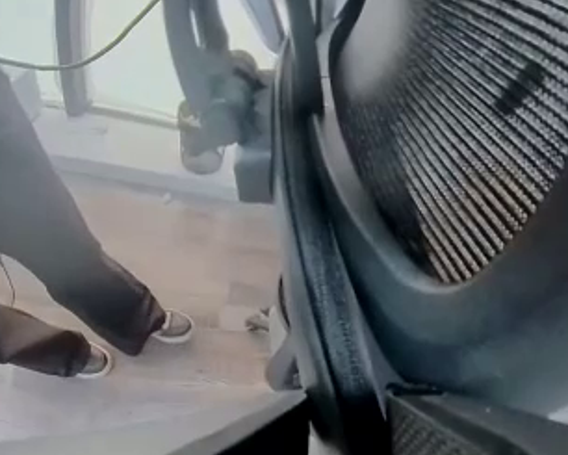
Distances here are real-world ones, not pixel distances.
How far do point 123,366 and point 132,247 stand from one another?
1.473ft

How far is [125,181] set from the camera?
1.185 meters

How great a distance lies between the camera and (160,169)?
1.201 meters

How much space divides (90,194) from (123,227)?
0.724 ft

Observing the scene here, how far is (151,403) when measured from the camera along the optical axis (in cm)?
76.9

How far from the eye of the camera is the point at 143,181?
1215mm

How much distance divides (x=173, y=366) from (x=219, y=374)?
158 mm

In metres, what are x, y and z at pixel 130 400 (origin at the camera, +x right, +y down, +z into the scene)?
(-0.498, 0.515, 0.755)

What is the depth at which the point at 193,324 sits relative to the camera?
98.7 cm

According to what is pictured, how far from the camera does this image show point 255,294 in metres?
1.150

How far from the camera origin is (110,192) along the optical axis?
1168 millimetres

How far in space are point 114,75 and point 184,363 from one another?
46.87 inches

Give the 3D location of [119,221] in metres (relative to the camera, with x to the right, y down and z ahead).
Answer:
(-0.674, -0.030, 1.114)

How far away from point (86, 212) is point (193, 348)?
0.694 metres

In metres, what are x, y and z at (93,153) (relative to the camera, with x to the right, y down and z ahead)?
(-0.792, -0.310, 1.088)

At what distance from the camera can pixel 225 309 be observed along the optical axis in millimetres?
1064

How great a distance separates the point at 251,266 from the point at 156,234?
16.39 inches

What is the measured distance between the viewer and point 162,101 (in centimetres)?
126.3
